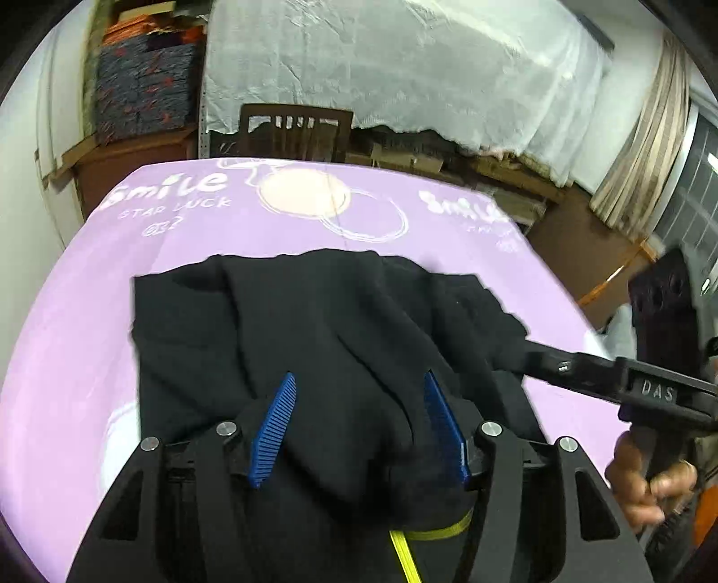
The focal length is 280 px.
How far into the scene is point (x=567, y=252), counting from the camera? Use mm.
1277 millimetres
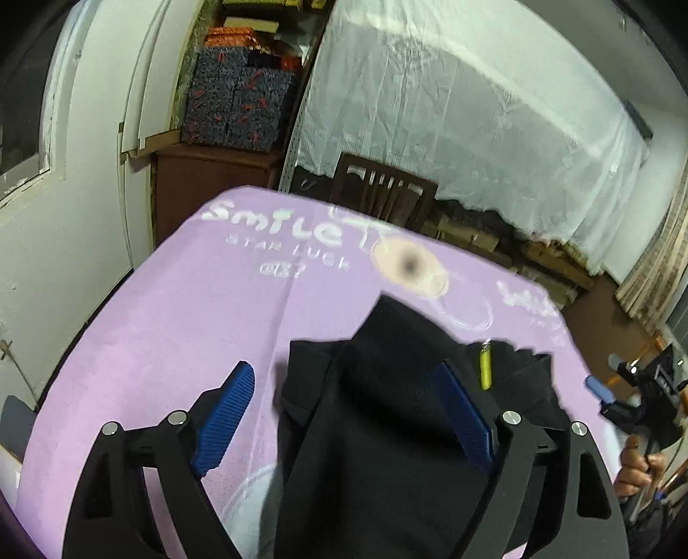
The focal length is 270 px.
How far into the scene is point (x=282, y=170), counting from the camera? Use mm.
1049 millimetres
